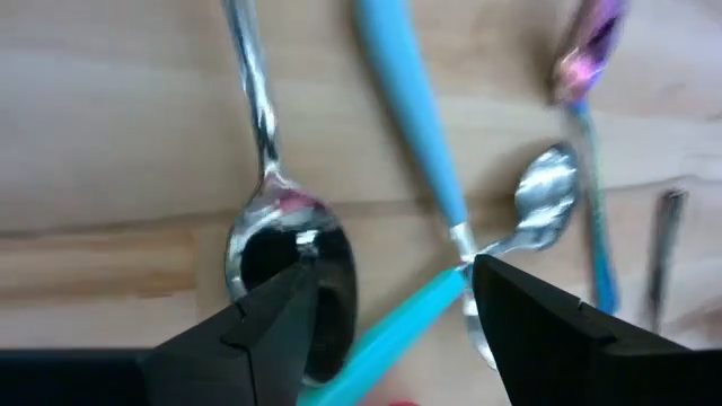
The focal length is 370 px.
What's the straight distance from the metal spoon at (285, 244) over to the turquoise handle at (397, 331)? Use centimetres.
about 5.0 cm
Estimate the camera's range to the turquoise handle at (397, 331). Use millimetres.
about 126 mm
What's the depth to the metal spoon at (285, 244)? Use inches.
about 4.3 in
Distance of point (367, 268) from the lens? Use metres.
about 0.132 m
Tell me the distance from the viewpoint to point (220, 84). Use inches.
about 3.9 in
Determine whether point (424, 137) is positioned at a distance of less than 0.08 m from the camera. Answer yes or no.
no
